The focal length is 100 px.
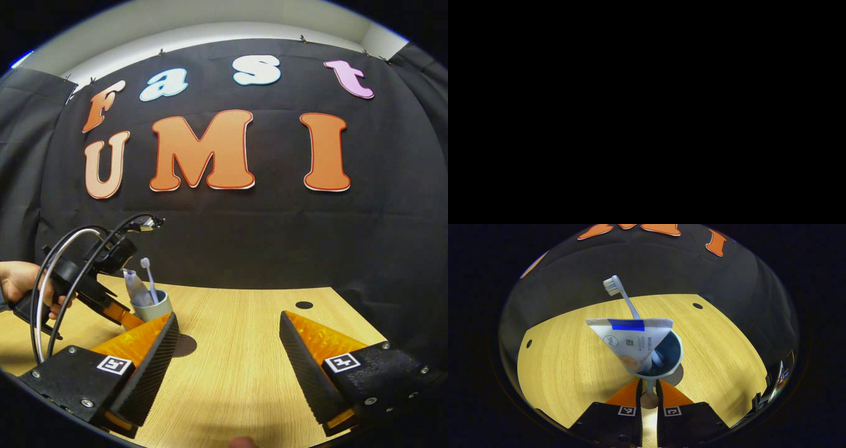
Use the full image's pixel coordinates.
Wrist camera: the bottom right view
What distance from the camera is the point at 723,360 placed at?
22.6 cm

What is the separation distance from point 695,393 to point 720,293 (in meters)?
0.586

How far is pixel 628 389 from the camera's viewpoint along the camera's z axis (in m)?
0.102

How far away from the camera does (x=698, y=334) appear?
11.75 inches

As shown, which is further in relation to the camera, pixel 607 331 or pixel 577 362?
pixel 577 362

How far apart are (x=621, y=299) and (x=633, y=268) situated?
177 mm

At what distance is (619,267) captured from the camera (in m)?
0.294

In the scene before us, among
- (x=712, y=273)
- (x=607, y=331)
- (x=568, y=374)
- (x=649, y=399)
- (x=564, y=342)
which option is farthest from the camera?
(x=712, y=273)

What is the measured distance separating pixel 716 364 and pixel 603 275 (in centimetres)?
53.2

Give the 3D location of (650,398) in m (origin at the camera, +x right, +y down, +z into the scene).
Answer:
(0.005, 0.082, 0.100)

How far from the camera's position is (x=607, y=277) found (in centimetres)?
31.5

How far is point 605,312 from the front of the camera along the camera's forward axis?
356 millimetres

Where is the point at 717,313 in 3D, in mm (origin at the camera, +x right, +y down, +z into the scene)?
(368, -145, 410)

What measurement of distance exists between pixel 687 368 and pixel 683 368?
0.43 inches

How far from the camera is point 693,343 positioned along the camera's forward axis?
0.270 metres

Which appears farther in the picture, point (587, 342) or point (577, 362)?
point (587, 342)

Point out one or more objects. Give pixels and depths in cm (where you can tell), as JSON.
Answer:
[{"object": "toothbrush", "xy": [622, 293]}, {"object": "toothpaste", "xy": [631, 344]}, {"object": "cup", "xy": [676, 348], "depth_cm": 13.9}, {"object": "dark round coaster", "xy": [676, 376], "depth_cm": 19.8}]

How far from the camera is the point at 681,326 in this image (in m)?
0.315
